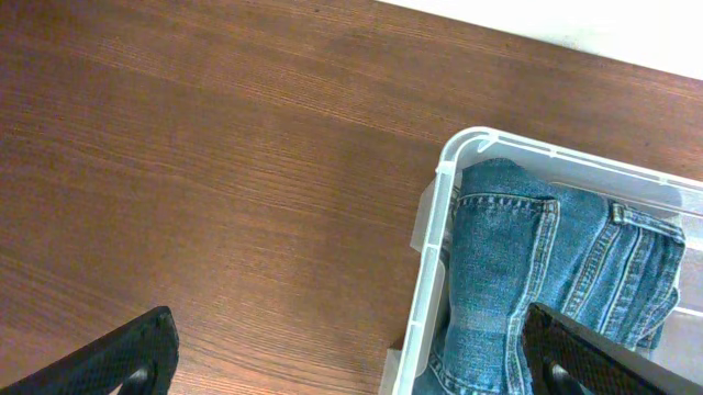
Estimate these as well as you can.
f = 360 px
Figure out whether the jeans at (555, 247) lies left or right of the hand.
right
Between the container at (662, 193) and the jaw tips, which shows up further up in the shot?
The container at (662, 193).
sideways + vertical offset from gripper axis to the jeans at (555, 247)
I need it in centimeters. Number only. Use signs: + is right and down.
(14.3, 6.9)
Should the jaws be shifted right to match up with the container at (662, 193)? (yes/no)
Yes.
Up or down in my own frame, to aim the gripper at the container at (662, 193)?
down
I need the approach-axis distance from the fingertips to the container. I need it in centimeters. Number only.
16.4
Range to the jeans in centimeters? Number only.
25.0
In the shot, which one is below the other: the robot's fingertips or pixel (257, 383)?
Pixel (257, 383).
